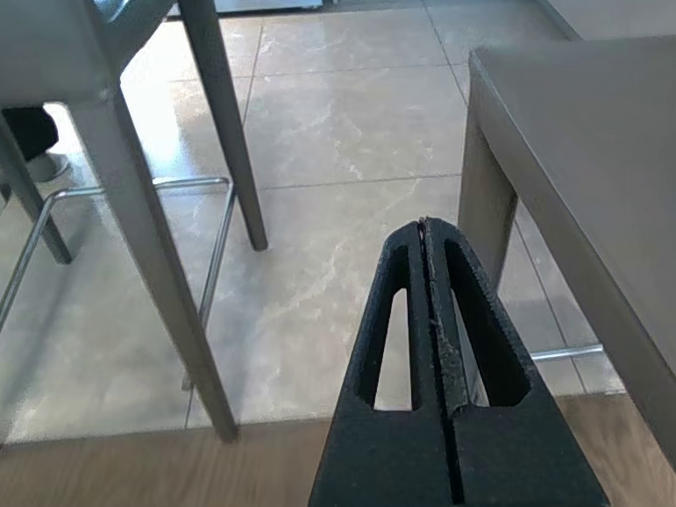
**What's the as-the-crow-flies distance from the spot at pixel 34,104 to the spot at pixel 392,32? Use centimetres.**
159.4 cm

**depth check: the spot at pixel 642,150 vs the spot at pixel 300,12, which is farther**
the spot at pixel 300,12

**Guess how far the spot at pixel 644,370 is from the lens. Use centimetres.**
21.1 cm

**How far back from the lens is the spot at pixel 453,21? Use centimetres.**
192.3 cm

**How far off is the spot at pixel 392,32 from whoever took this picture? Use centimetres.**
188.6 cm

